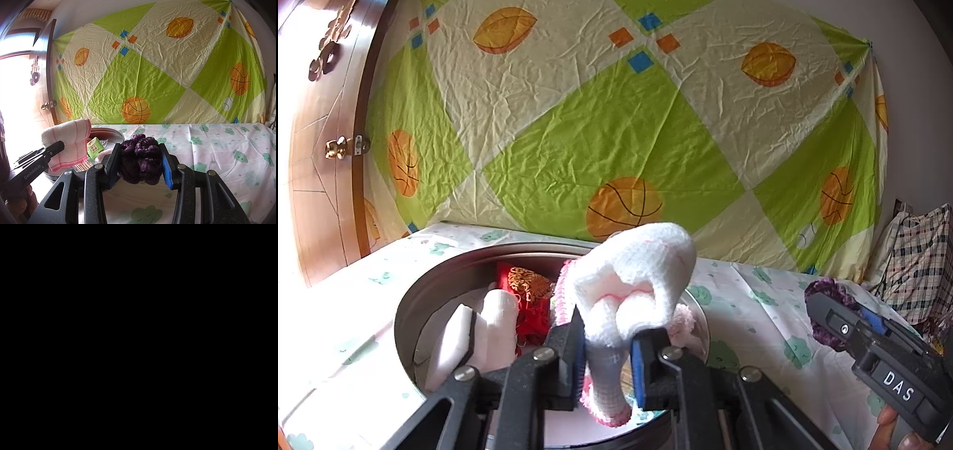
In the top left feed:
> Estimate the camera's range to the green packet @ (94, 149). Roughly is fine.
About 0.27 m
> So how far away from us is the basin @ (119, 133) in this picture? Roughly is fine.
About 0.32 m
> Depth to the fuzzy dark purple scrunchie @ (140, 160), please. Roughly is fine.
About 0.09 m
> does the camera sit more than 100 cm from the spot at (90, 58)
No
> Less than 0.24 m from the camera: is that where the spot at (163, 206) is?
Yes
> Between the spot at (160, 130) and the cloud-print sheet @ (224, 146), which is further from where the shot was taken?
The spot at (160, 130)
